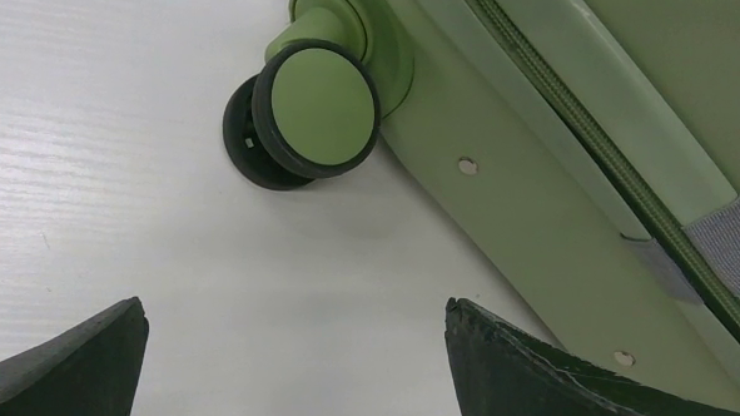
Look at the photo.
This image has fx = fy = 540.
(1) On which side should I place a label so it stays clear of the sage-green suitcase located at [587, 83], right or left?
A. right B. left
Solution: B
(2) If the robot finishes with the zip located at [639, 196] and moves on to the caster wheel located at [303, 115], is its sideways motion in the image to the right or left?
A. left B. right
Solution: A
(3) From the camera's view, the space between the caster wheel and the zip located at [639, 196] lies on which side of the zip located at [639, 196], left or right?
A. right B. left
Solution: B
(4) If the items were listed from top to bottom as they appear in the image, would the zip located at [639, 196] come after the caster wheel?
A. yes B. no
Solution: A
